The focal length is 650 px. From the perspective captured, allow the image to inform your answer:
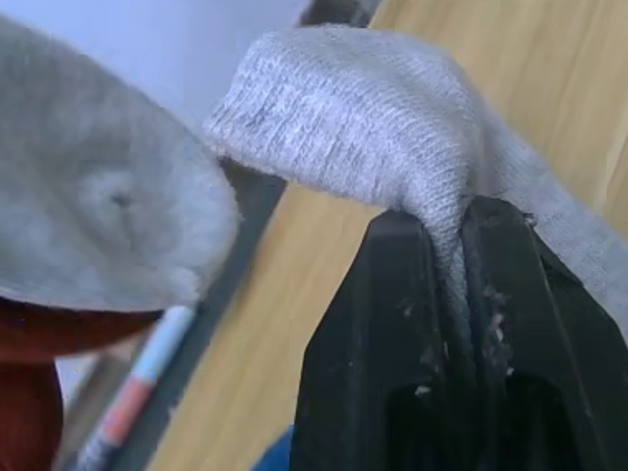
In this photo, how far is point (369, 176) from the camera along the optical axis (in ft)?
0.317

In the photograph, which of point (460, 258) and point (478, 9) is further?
point (478, 9)

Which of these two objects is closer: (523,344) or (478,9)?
(523,344)

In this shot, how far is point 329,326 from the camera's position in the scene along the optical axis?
72mm

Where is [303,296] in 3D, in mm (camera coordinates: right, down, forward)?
(-3, 20, 224)

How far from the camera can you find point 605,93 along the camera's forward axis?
0.176m

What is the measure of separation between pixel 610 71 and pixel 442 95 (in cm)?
10.2

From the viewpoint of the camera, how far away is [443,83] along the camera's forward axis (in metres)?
0.105

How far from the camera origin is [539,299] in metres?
0.066

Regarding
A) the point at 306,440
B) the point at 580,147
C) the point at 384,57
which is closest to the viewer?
the point at 306,440

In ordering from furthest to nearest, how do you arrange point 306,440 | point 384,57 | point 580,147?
point 580,147, point 384,57, point 306,440

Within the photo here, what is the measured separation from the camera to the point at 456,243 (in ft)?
0.280

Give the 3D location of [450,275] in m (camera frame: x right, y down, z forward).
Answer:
(0.018, 0.005, 0.084)

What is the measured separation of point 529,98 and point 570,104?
1.4 cm

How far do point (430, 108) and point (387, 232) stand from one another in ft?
0.078

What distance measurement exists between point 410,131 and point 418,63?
20 mm

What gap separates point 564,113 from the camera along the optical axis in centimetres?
18.1

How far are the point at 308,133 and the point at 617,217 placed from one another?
0.100 meters

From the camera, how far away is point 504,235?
7.8cm

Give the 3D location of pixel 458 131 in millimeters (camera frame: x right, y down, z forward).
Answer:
(22, -16, 96)

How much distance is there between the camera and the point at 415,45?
11.1cm

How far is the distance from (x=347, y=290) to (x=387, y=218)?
0.018 m
